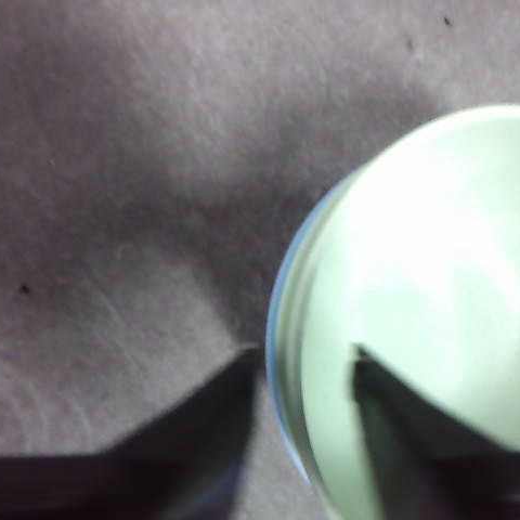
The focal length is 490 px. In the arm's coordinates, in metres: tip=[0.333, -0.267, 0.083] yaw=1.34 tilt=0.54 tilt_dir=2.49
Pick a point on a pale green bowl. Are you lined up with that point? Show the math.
Pale green bowl: pixel (477, 255)
Spot straight below the gripper: (305, 359)
Error right in the image ≈ 0.082 m
Error up in the image ≈ 0.038 m
Image right, in the arm's axes = (cos(yaw), sin(yaw)) = (cos(1.34), sin(1.34)) = (0.229, 0.973)
Image up, in the arm's axes = (-sin(yaw), cos(yaw)) = (-0.973, 0.229)
Move = error right · image right + error up · image up = 0.082 · (0.229, 0.973) + 0.038 · (-0.973, 0.229) = (-0.018, 0.088) m
Target = tip + move = (0.333, -0.267) + (-0.018, 0.088) = (0.315, -0.179) m
Distance to move = √((-0.018)² + 0.088²) = 0.090 m
Lined up (within 0.02 m)? 0.090 ≥ 0.02, so no
